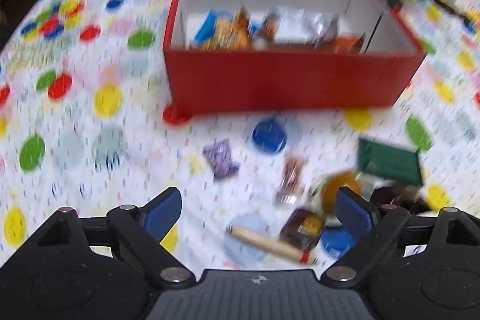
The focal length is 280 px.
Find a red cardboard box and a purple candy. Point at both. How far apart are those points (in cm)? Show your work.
Red cardboard box: at (208, 82), depth ≈ 27.1 cm
Purple candy: at (218, 154), depth ≈ 29.6 cm
Difference in the image plane ≈ 7.3 cm
Depth difference = 29.6 - 27.1 = 2.5 cm
Straight-line distance = √(difference in the image plane² + depth difference²) = √(7.3² + 2.5²) = 7.7 cm
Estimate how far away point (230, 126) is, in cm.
31.9
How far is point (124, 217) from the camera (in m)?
0.09
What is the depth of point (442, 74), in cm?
41.9
